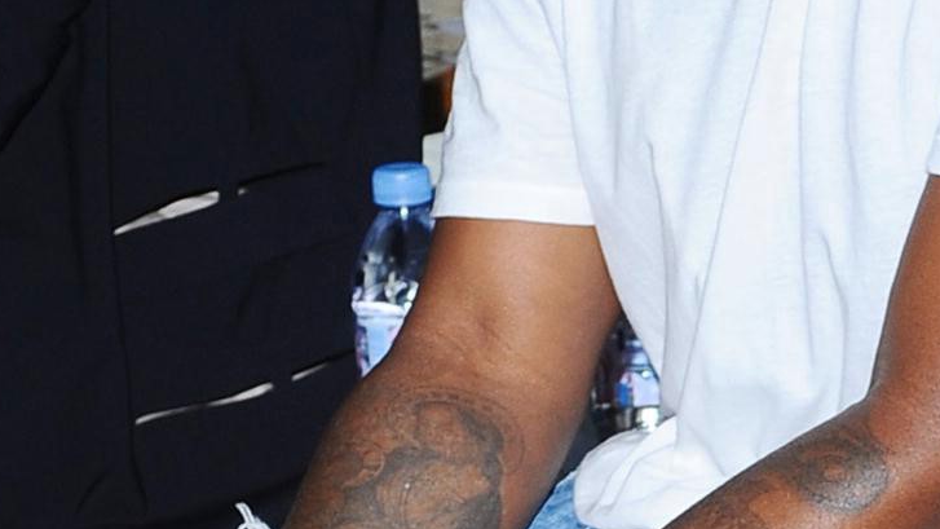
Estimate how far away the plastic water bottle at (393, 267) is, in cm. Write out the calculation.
Edge pixels: (409, 161), (373, 369)
Real span ~ 16.2 cm
Span in pixels = sqrt((409 - 373)**2 + (369 - 161)**2) = 211 px
Focal length ~ 4250 px
Depth = focal length * real span / span in pixels = 4250 * 16.2 / 211 = 326.3 cm
